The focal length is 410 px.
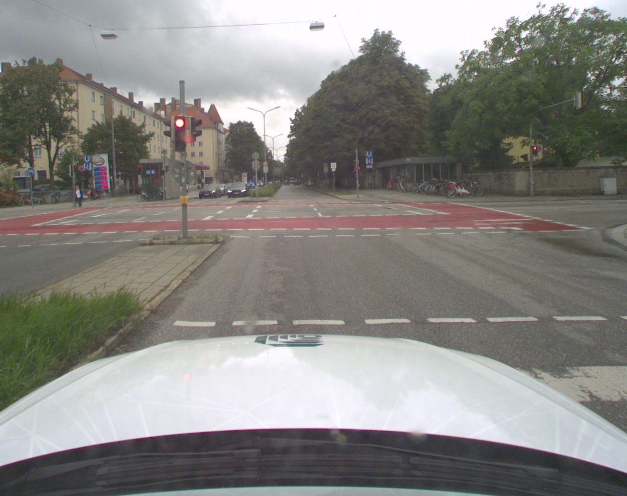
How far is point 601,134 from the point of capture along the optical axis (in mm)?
30517

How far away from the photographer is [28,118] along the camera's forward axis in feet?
113

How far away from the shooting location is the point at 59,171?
50791 mm

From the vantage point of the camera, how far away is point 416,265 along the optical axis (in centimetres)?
742

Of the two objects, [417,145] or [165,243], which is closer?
[165,243]

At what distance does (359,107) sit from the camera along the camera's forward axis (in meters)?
47.8

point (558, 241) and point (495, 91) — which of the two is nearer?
point (558, 241)

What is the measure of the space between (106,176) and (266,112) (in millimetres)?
20197

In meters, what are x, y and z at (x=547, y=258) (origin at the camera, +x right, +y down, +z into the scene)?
(4.30, 0.15, 8.12)

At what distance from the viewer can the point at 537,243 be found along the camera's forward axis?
389 inches

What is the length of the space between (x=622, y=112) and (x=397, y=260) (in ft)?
95.4

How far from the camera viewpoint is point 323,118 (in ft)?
151

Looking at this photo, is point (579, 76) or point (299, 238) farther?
point (579, 76)

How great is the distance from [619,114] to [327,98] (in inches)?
1232

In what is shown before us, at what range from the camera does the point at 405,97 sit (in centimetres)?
4778

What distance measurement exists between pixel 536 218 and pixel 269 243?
1015 centimetres

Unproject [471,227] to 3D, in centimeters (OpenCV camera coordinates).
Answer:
(471, -68, 1283)

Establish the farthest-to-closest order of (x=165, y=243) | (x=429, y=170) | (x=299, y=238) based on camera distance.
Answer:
(x=429, y=170) → (x=299, y=238) → (x=165, y=243)

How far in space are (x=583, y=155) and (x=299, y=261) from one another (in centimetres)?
2804

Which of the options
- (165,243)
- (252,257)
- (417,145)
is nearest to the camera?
(252,257)

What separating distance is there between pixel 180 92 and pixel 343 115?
43584mm

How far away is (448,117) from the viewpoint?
3833 centimetres

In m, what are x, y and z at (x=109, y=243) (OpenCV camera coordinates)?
(-5.36, -0.10, 10.53)
